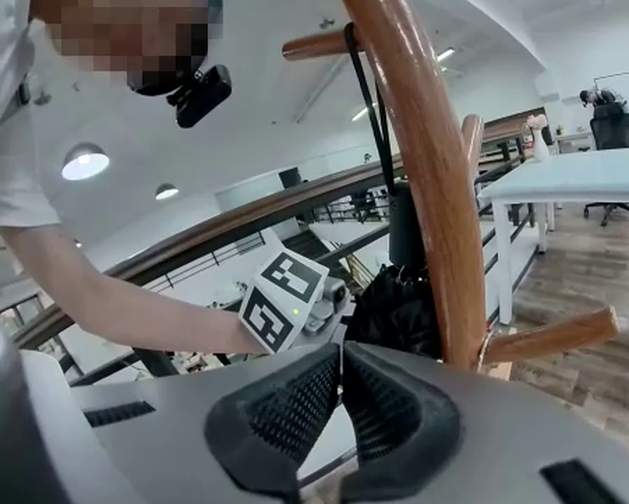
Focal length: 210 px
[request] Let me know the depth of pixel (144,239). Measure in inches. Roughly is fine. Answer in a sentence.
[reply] Pixel (144,239) appears at a camera distance of 209 inches.
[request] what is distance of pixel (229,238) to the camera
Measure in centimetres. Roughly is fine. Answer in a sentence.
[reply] The camera is separated from pixel (229,238) by 57 centimetres.
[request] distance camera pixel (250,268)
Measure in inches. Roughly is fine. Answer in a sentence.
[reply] The range from the camera to pixel (250,268) is 270 inches.
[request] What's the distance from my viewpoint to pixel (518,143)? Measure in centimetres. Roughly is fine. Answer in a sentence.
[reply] From the lens, pixel (518,143) is about 117 centimetres away.
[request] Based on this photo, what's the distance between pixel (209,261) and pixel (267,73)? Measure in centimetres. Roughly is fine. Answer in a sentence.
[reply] distance from pixel (209,261) to pixel (267,73) is roughly 537 centimetres
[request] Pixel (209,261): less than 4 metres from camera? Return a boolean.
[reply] false
